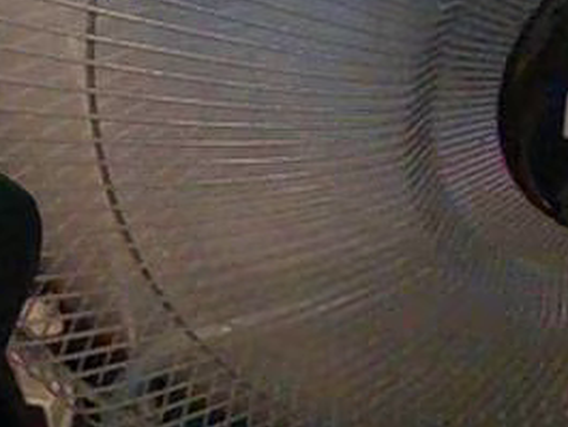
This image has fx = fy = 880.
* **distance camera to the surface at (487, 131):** 20.6 centimetres
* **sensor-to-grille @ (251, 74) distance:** 19.8 centimetres
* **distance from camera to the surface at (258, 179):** 21.8 centimetres
